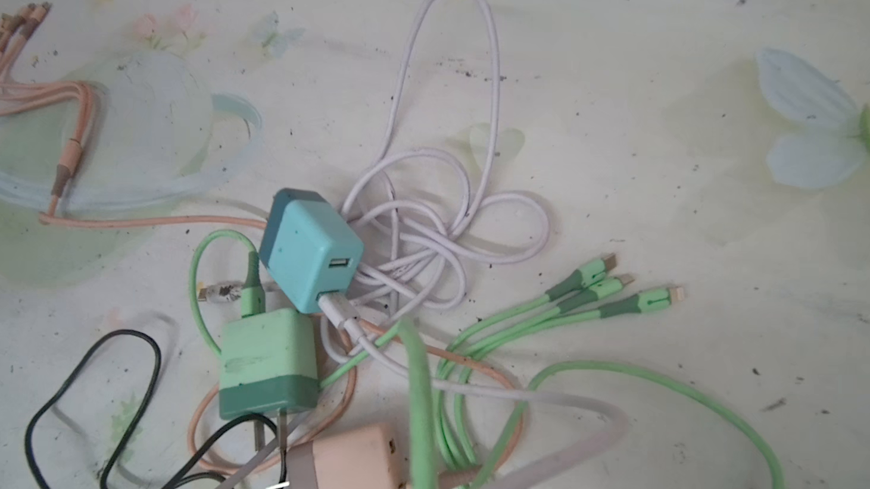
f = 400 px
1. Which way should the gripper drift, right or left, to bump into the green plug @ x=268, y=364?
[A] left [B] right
[A]
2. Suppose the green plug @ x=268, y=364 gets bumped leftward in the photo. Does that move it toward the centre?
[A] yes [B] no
[B]
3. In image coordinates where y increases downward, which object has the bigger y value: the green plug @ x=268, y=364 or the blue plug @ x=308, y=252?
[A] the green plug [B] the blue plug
[A]
